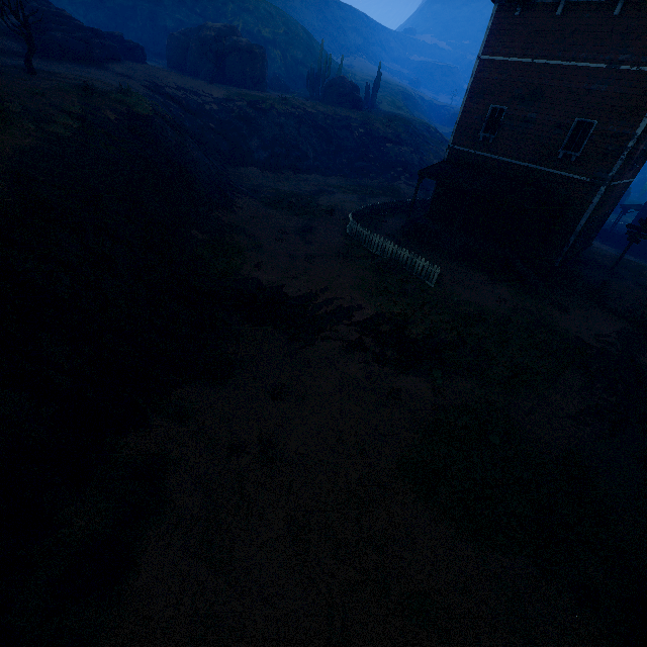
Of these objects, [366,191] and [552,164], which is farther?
[366,191]

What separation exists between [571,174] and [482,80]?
6628 mm

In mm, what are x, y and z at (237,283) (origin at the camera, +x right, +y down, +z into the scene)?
(-3828, -1769, 14328)

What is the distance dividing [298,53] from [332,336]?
6285cm

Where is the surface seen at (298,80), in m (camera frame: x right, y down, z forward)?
(-4.12, -40.49, 53.88)

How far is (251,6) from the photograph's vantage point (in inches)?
2021

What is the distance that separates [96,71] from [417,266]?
2689 cm

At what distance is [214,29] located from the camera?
35.0m

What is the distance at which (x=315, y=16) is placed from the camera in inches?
2936

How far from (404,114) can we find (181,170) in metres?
48.8

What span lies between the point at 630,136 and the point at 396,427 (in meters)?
15.4

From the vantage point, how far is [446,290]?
15.6 m

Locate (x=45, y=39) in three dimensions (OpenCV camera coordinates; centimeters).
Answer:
(-1918, -1960, 2236)

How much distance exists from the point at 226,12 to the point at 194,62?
2238 cm

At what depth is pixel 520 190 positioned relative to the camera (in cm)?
1579

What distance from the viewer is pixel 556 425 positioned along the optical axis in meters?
11.7

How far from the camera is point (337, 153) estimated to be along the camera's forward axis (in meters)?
33.0

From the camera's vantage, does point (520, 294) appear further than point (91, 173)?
Yes

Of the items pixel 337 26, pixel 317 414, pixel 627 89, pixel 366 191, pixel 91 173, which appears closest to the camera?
pixel 317 414

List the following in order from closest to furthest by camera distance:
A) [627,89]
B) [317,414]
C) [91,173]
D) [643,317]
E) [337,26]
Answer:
1. [317,414]
2. [91,173]
3. [627,89]
4. [643,317]
5. [337,26]

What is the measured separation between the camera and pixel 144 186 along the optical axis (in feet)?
44.7

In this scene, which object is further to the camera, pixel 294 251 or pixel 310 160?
pixel 310 160

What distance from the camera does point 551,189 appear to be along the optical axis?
51.9ft
